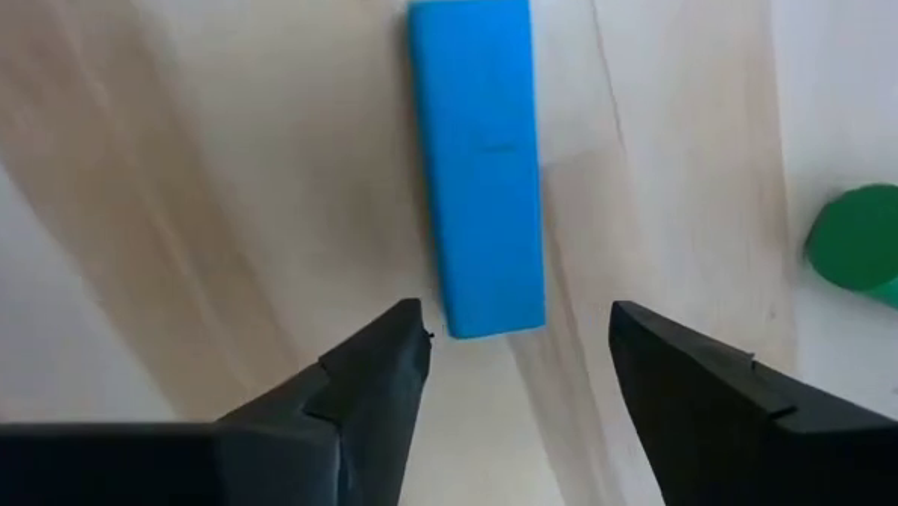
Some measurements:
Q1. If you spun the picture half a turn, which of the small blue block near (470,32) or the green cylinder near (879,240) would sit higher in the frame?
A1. The green cylinder.

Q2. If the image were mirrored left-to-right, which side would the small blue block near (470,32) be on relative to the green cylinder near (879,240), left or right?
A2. Right.

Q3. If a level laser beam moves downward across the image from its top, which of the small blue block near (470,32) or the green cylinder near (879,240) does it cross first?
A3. The small blue block.

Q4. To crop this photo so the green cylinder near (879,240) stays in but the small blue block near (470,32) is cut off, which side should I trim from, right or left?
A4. Left.

